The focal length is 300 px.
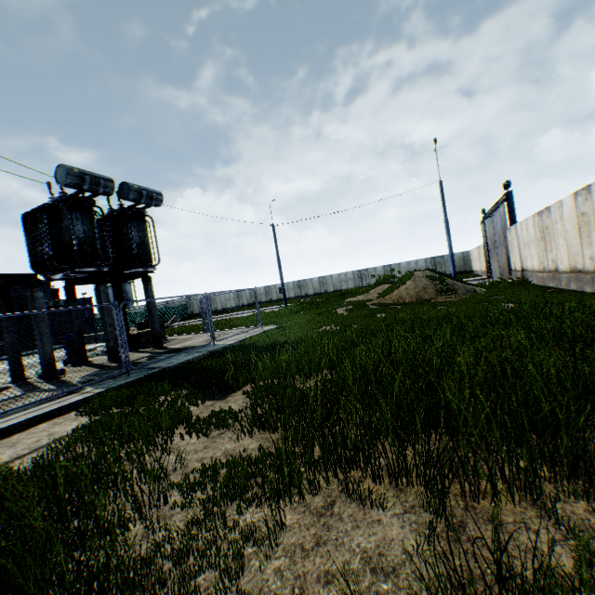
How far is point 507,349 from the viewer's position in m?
4.66

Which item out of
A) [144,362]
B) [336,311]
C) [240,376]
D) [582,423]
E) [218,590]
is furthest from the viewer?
[336,311]

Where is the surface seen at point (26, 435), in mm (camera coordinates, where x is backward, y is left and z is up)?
(-5555, 5060, -2578)

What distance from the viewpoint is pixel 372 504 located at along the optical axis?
2.41 meters

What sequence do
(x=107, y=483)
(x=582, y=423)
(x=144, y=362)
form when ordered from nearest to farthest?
(x=582, y=423) < (x=107, y=483) < (x=144, y=362)

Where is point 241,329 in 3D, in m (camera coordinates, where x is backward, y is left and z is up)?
(-16.91, 3.20, -1.82)

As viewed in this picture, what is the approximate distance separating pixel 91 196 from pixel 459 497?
1463 cm

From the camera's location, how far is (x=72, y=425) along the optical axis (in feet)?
18.8

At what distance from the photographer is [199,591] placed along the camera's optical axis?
1.95m

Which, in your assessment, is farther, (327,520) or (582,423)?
(582,423)

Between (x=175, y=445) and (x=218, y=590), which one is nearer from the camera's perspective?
(x=218, y=590)

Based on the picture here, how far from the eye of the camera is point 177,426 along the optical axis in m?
4.67

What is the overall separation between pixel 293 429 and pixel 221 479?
99cm

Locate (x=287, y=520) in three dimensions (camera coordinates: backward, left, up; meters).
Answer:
(-2.48, 0.08, -1.86)

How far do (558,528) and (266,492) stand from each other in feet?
7.21

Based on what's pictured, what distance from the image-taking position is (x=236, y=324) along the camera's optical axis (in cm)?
1858

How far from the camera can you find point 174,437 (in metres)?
4.45

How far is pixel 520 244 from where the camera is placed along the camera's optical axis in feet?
58.7

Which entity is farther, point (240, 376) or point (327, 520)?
point (240, 376)

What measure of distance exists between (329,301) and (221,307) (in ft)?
101

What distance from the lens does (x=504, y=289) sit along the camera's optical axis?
52.7ft

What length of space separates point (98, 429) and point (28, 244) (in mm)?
11045

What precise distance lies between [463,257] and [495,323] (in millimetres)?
40025
